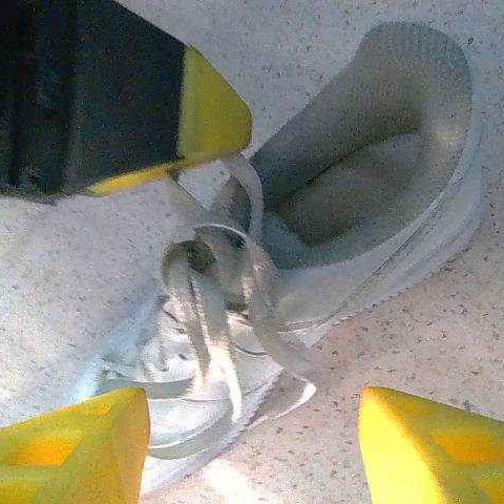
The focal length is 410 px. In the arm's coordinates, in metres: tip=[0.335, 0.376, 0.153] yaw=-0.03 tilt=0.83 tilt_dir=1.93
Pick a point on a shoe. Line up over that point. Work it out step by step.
Shoe: at (349, 210)
Where the gripper would land: (357, 390)
Offset right in the image ≈ 0.008 m
Offset up in the image ≈ 0.091 m
Image right, in the arm's axes = (cos(yaw), sin(yaw)) = (cos(-0.03), sin(-0.03)) = (1.000, -0.030)
Image up, in the arm's axes = (-sin(yaw), cos(yaw)) = (0.030, 1.000)
Move = offset right × image right + offset up × image up = 0.008 × (1.000, -0.030) + 0.091 × (0.030, 1.000) = (0.011, 0.091) m
Goal = tip + move = (0.335, 0.376) + (0.011, 0.091) = (0.346, 0.467) m
Distance to move = √(0.011² + 0.091²) = 0.092 m
Lined up to begin with (within 0.02 m)? 0.092 ≥ 0.02, so no
